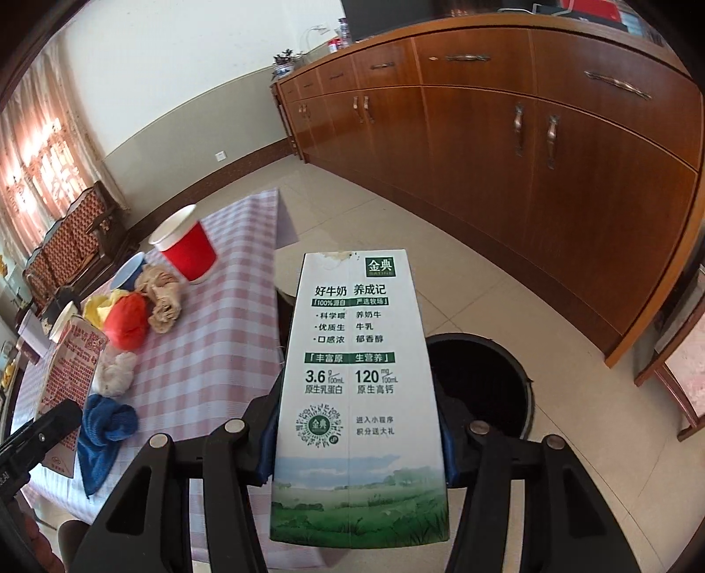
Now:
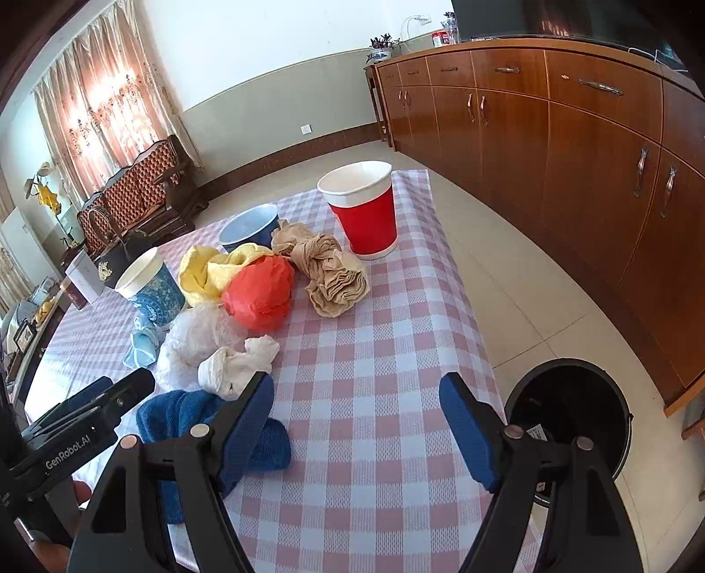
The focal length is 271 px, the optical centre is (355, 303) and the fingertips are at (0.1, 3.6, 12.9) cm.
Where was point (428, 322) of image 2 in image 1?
[215, 325]
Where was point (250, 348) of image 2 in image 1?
[116, 361]
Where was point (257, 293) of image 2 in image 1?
[116, 324]
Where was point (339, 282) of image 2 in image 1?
[162, 307]
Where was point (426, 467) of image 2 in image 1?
[196, 429]
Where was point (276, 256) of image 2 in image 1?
[130, 295]
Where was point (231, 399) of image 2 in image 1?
[107, 395]
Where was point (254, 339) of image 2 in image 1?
[119, 355]
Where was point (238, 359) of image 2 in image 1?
[109, 369]
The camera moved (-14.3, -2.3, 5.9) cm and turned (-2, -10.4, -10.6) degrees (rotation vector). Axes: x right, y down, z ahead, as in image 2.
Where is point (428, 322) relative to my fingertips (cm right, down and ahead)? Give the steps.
Match in image 1: (215, 325)
Lens distortion: too large to triangulate
Depth: about 19.5 cm
Right of the camera: about 5.4 cm
Down from the camera: about 1.4 cm
Offset = (right, down, depth) - fingertips = (5.4, 1.4, 19.5) - (0.1, 3.6, 12.9) = (5.3, -2.2, 6.6) cm
Would the fingertips close on that exact spot? no
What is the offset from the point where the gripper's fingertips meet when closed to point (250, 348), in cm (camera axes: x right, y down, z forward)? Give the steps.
Match in image 1: (116, 361)
Lens distortion: too large to triangulate
Depth: about 18.4 cm
Right of the camera: about -7.6 cm
Down from the camera: about 3.2 cm
Offset = (right, down, depth) - fingertips = (-7.6, 3.2, 18.4) - (0.1, 3.6, 12.9) = (-7.7, -0.4, 5.5) cm
Would the fingertips close on that exact spot? no
